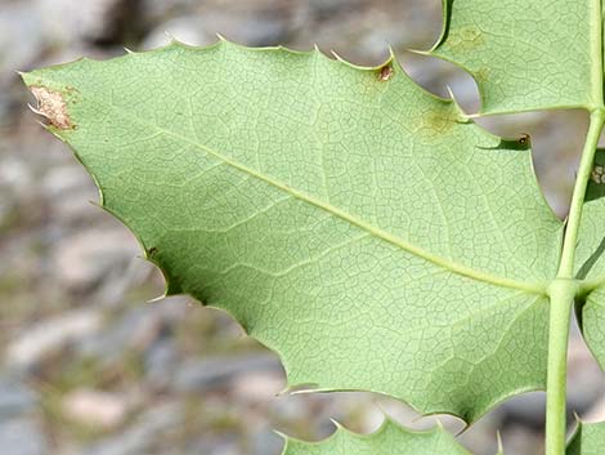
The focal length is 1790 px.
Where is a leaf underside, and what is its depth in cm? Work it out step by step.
Pixel: (326, 215)
Edge pixels: (32, 72), (546, 335)
Span in the image = √((546 − 32)² + (335 − 72)²) = 577 px
True span ≈ 5.9 cm
Distance = focal length × true span / span in the image = 1790 × 5.9 / 577 = 18.3 cm
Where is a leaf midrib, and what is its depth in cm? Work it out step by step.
Pixel: (332, 210)
Edge pixels: (39, 79), (545, 291)
Span in the image = √((545 − 39)² + (291 − 79)²) = 549 px
True span ≈ 5.7 cm
Distance = focal length × true span / span in the image = 1790 × 5.7 / 549 = 18.6 cm
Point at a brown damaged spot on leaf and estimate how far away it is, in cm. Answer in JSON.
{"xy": [52, 107], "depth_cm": 17.8}
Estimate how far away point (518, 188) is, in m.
0.184
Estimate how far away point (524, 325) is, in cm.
18.4
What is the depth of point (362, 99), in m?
0.180
